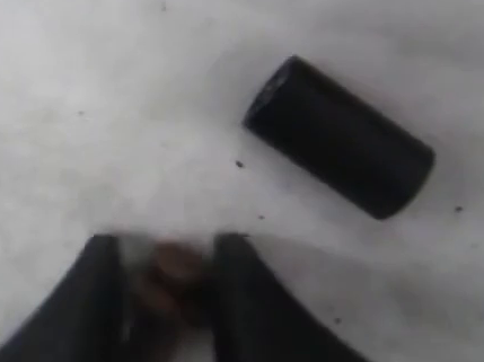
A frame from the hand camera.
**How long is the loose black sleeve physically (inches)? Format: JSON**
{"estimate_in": 1.4}

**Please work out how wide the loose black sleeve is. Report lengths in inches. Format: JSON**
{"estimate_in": 0.7}

